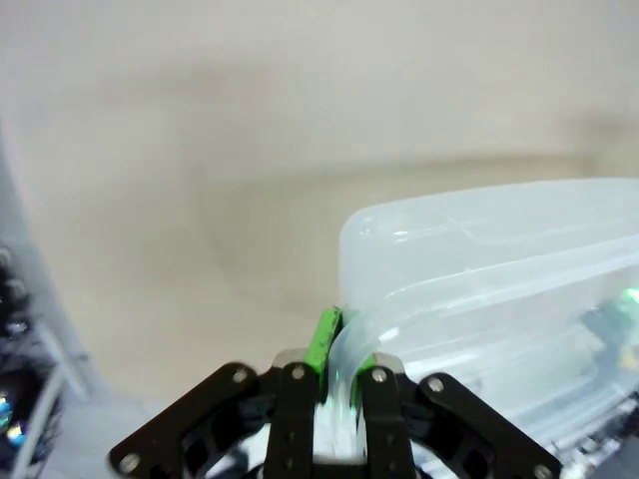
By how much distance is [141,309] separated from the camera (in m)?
0.283

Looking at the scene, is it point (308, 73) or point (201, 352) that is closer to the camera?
point (308, 73)

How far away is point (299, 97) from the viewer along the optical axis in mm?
229

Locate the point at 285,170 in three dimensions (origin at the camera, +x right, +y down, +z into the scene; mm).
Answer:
(-24, -53, 250)

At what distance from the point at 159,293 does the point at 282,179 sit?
14.0cm

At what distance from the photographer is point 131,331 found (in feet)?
0.958

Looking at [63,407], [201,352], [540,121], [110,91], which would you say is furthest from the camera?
[63,407]

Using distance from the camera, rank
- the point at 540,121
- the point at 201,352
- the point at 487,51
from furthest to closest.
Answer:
the point at 201,352 > the point at 540,121 > the point at 487,51

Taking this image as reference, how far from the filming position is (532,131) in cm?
26.2

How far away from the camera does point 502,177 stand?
278 millimetres

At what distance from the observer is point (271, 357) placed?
326mm

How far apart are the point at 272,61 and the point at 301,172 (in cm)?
8.0

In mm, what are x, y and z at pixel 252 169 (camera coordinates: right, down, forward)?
(-47, -53, 246)

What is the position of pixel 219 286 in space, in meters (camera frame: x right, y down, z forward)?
(-0.081, 0.034, 0.285)

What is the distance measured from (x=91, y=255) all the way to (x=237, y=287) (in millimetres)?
126

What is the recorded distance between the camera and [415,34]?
0.715 ft

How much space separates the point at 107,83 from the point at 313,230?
187mm

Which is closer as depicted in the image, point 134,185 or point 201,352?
point 134,185

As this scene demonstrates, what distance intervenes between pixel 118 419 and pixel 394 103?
75.51 inches

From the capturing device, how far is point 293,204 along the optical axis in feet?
0.862

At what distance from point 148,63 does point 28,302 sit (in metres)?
1.517

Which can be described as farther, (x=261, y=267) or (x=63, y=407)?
(x=63, y=407)

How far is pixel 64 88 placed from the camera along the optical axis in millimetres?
194
